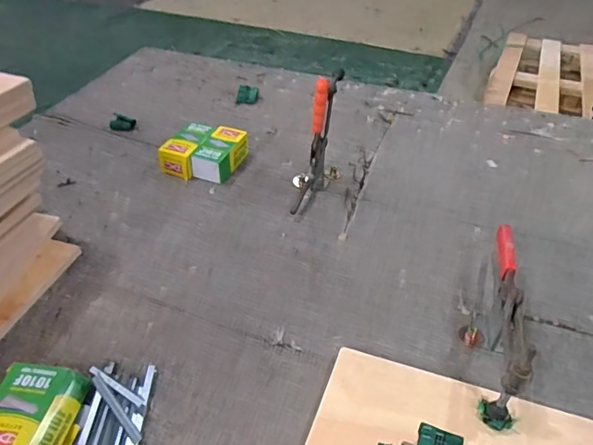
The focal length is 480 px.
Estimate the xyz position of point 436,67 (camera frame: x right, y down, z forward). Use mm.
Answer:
(721, -796, 2563)

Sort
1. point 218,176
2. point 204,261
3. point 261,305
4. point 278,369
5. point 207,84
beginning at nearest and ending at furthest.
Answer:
1. point 278,369
2. point 261,305
3. point 204,261
4. point 218,176
5. point 207,84

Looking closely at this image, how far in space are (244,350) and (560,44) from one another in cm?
259.0

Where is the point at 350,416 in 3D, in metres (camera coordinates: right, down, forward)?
(0.063, 0.224, 0.548)

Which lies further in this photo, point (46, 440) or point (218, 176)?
point (218, 176)

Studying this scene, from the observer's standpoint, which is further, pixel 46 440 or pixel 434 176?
pixel 434 176

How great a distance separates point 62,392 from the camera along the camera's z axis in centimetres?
55.7

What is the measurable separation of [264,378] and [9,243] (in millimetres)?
406

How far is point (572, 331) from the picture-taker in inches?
26.50

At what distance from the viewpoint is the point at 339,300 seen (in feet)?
2.318

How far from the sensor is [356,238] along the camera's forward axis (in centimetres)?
81.5

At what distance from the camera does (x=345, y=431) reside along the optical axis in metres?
0.532

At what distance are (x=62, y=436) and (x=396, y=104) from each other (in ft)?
3.199

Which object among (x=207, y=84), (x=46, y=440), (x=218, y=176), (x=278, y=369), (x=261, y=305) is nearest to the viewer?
(x=46, y=440)

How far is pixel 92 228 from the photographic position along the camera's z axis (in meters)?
0.813

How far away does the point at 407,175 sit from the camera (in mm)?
964

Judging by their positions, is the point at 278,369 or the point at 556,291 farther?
the point at 556,291

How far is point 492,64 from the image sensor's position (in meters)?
2.474

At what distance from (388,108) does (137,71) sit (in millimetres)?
641

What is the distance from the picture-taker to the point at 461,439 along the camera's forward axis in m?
0.534

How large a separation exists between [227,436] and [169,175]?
527 mm

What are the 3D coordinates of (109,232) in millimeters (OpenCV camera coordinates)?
(-317, 18, 805)

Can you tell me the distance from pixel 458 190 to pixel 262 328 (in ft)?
1.595
